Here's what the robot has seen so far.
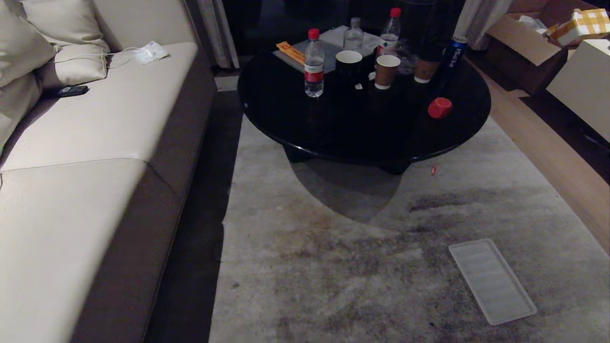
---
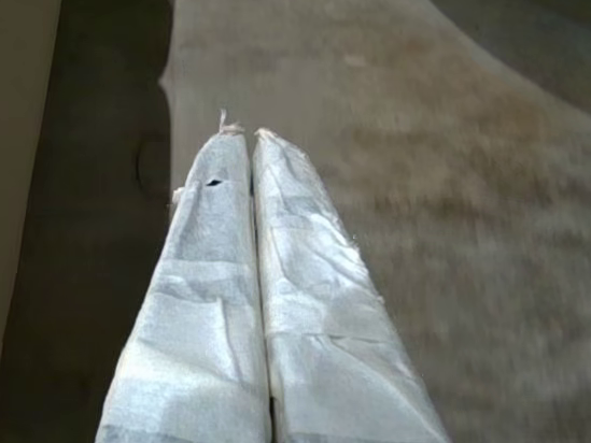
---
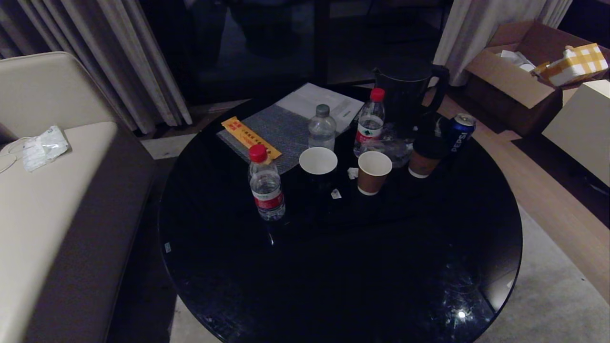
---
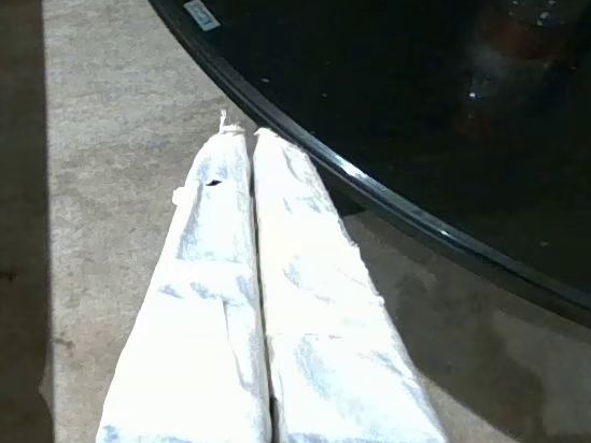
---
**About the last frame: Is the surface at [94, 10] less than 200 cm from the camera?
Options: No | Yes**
Yes

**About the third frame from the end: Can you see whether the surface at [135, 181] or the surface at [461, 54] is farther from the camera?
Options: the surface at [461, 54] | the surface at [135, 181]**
the surface at [461, 54]

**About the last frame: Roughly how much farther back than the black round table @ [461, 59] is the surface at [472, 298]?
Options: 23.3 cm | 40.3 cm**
40.3 cm

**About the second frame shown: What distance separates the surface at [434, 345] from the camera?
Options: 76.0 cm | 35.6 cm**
76.0 cm

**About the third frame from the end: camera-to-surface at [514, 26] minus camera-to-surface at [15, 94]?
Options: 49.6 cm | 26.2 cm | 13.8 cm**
49.6 cm

